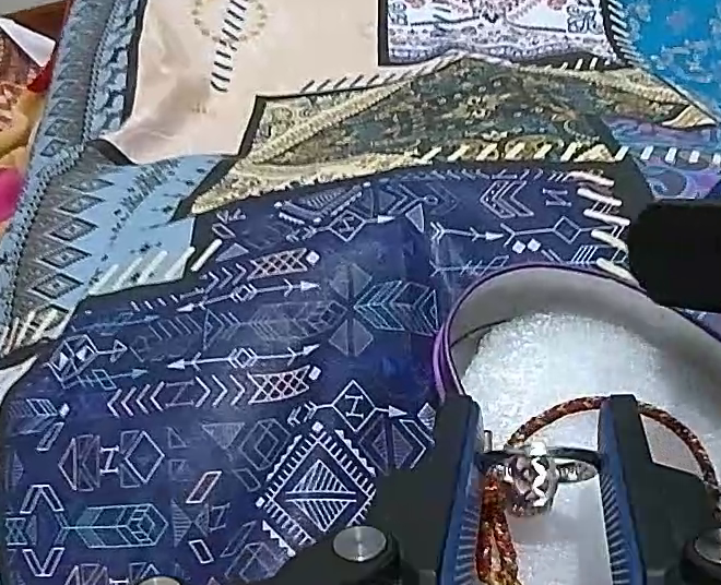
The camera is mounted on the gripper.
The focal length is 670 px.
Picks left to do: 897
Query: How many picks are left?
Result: There are 897 picks left to do.
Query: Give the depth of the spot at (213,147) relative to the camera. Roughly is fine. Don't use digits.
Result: thirty-five centimetres
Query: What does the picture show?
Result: A gripper holds a silvery bead on an orange and dark cord above a round, purple-rimmed container with white padding, beside a patterned patchwork cover.
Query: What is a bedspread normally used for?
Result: It is used to cover a bed.
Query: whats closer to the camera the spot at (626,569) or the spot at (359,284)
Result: the spot at (626,569)
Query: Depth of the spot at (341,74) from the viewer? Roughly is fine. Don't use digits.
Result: forty-one centimetres
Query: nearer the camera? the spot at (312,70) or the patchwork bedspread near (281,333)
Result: the patchwork bedspread near (281,333)
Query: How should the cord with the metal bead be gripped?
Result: Gently, around the metal bead
